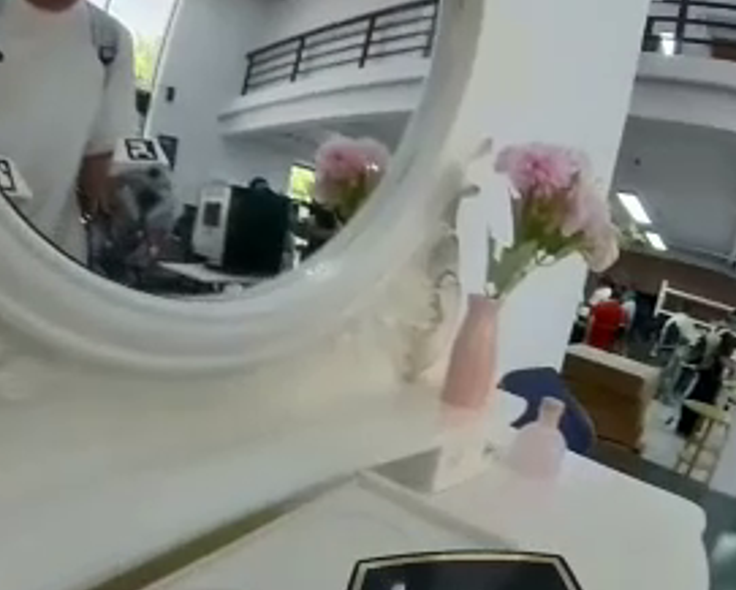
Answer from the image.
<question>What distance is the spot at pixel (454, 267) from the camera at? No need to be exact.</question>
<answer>20in</answer>
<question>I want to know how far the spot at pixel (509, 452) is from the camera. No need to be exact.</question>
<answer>20in</answer>
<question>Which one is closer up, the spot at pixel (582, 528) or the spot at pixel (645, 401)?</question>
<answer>the spot at pixel (582, 528)</answer>
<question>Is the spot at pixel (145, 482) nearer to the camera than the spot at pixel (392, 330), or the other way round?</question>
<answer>the spot at pixel (145, 482)</answer>
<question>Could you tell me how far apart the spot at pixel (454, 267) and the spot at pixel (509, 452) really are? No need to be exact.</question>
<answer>10in</answer>
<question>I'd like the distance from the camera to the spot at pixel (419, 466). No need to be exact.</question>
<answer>17in</answer>
